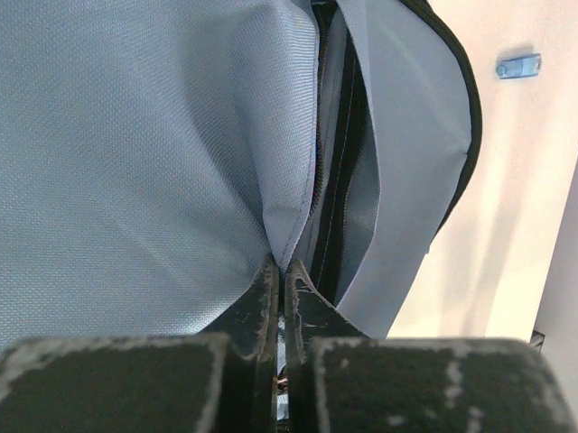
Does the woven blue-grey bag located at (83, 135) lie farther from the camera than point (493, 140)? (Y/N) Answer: N.
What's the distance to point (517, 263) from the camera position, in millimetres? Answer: Maybe 620 millimetres.
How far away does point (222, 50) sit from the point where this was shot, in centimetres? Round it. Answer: Around 20 centimetres.
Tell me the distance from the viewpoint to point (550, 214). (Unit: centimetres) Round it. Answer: Approximately 65 centimetres.
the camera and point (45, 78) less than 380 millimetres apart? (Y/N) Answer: Y.
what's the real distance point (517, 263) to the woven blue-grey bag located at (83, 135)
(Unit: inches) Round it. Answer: Approximately 25 inches.
